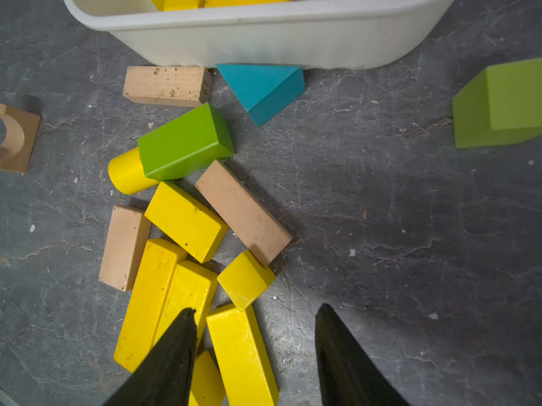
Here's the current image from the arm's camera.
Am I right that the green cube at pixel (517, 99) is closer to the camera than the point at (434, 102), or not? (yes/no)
Yes.
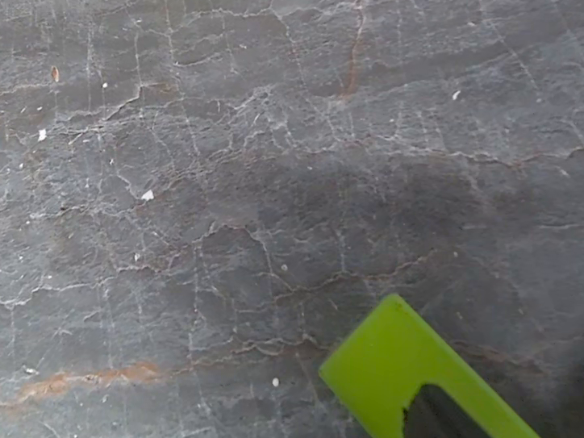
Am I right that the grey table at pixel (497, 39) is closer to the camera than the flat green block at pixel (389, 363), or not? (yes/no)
No.
